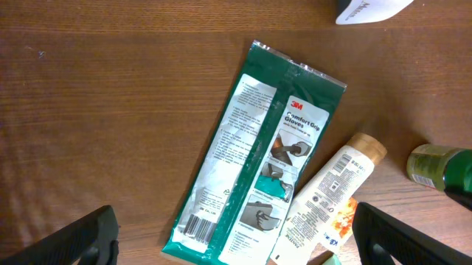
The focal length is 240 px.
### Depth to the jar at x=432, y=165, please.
Along the camera's viewing axis, the jar at x=432, y=165 is 0.329 m out.

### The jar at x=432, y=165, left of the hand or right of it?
Horizontally, the jar at x=432, y=165 is offset from the gripper to the right.

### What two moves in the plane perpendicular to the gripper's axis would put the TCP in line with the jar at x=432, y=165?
The sideways and vertical offset from the gripper's axis to the jar at x=432, y=165 is 0.273 m to the right and 0.114 m down.

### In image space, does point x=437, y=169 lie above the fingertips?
Yes.

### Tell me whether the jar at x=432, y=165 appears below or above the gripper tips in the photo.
The jar at x=432, y=165 appears above the gripper tips in the photo.

